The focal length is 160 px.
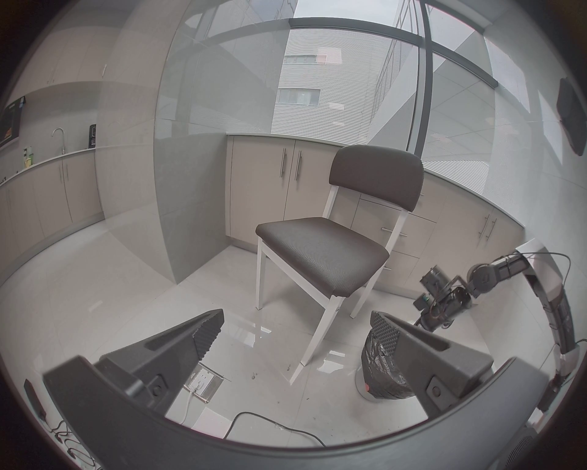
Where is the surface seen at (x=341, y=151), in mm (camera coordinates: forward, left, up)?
(633, -209, 373)

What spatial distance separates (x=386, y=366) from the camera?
1.042 ft

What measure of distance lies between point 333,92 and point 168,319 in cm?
177.3

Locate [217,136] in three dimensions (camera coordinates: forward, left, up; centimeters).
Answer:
(71.7, 40.9, 53.0)

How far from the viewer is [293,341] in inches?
23.93

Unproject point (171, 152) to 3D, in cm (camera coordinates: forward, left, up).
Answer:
(50.9, 50.8, 34.3)

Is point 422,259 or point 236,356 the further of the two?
point 422,259

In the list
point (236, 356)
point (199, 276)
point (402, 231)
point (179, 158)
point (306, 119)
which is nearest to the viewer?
point (236, 356)

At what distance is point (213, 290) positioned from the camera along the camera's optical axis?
767mm

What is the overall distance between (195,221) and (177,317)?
492mm

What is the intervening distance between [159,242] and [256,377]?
72.8 centimetres

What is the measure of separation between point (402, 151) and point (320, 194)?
17.09 inches

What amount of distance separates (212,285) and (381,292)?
1075 mm

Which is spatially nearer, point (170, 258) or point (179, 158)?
point (179, 158)

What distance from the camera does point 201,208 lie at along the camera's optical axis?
0.787m

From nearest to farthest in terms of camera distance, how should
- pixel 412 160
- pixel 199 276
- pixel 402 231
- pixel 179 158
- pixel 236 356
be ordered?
pixel 412 160 < pixel 236 356 < pixel 179 158 < pixel 402 231 < pixel 199 276

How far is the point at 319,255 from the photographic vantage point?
16.29 inches

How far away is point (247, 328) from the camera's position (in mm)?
620

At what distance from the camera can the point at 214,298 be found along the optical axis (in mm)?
721

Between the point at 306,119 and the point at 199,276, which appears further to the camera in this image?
the point at 306,119

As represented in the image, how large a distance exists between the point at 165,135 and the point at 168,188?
0.222 metres

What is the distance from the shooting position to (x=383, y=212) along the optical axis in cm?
73.3

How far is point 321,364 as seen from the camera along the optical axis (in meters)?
0.524
